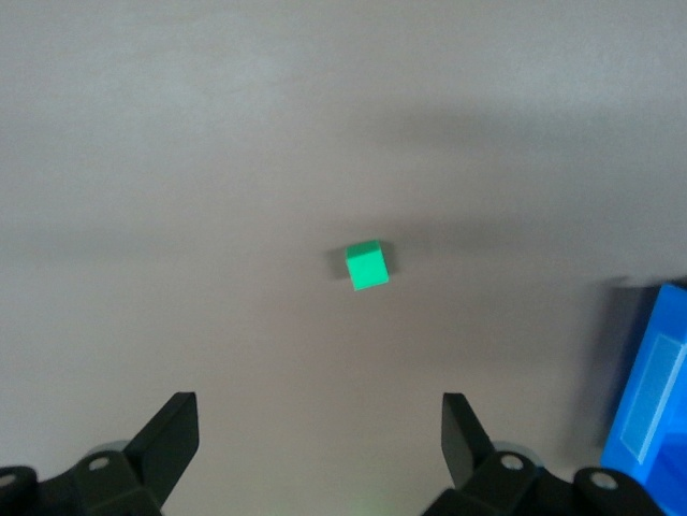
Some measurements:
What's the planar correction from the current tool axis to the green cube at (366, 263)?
To center the green cube at (366, 263) on the tool axis, the gripper moves 3 cm right and 4 cm up.

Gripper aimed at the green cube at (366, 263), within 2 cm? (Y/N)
N.

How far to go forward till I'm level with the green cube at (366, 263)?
Counting only the direction the gripper points, the green cube at (366, 263) is ahead of the jaw tips by 25 cm.

